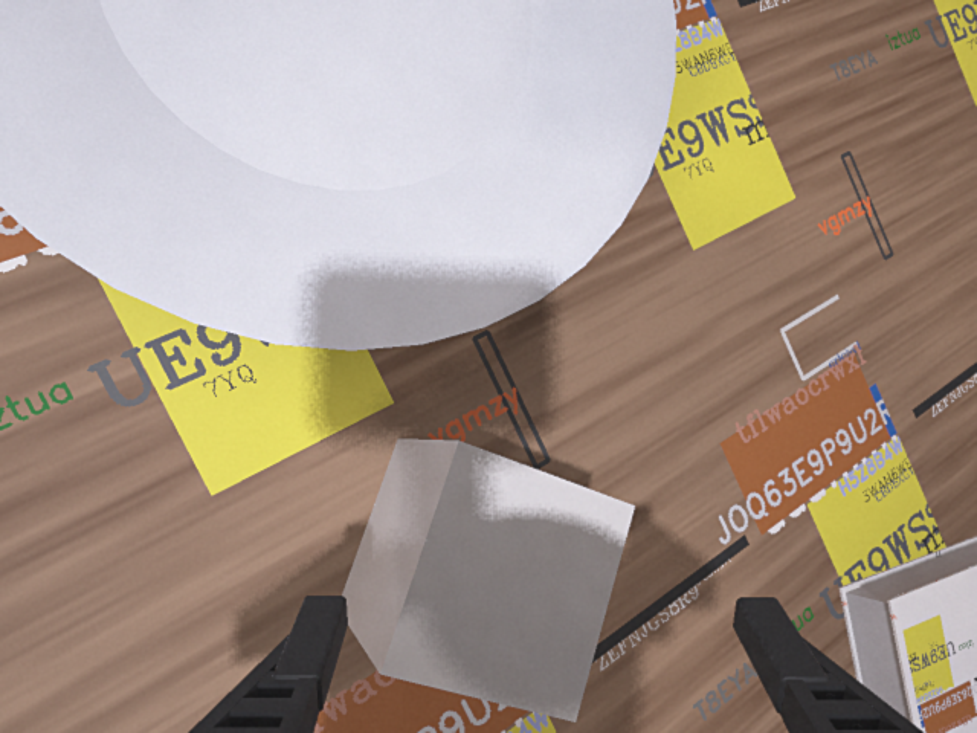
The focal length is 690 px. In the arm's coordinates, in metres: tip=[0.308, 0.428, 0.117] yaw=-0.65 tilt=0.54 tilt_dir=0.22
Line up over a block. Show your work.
Block: at (486, 576)
Spot straight below the gripper: (495, 585)
Error right in the image ≈ -0.003 m
Error up in the image ≈ 0.002 m
Image right, in the arm's axes = (cos(yaw), sin(yaw)) = (cos(-0.65), sin(-0.65)) = (0.796, -0.605)
Image up, in the arm's axes = (-sin(yaw), cos(yaw)) = (0.605, 0.796)
Move = error right × image right + error up × image up = -0.003 × (0.796, -0.605) + 0.002 × (0.605, 0.796) = (-0.001, 0.003) m
New position = tip + move = (0.308, 0.428) + (-0.001, 0.003) = (0.307, 0.431) m
Distance to move = √((-0.001)² + 0.003²) = 0.003 m
Lined up to begin with (within 0.02 m)? 0.003 < 0.02, so yes
